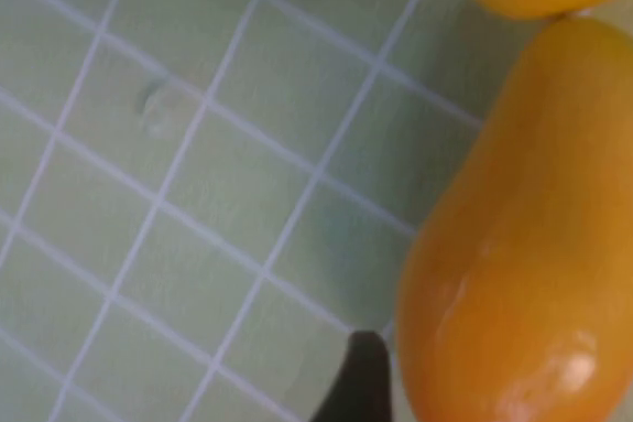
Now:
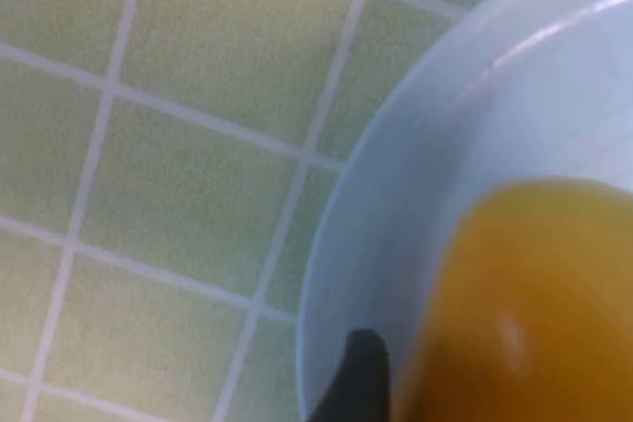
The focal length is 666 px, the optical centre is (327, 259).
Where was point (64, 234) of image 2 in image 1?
out of view
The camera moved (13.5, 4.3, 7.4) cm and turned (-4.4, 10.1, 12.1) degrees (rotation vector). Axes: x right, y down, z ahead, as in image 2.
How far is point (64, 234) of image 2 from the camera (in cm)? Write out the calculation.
In image 1: out of view, so can't triangulate
Estimated depth: about 16.8 cm
